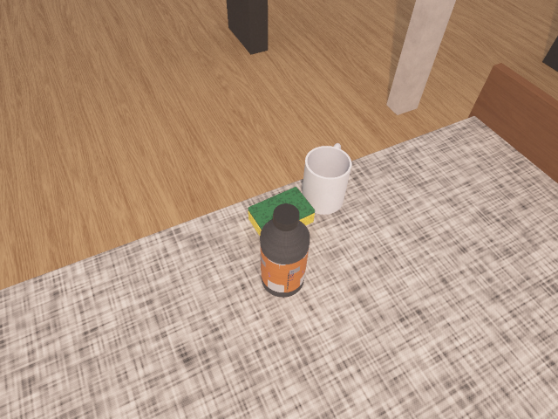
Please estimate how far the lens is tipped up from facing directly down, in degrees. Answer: 38
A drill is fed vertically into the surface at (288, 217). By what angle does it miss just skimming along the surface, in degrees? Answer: 90
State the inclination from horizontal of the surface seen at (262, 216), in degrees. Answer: 0
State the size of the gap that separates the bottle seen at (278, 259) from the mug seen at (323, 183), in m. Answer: 0.097
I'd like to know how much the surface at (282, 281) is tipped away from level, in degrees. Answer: 90
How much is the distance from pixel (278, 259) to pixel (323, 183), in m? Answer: 0.161
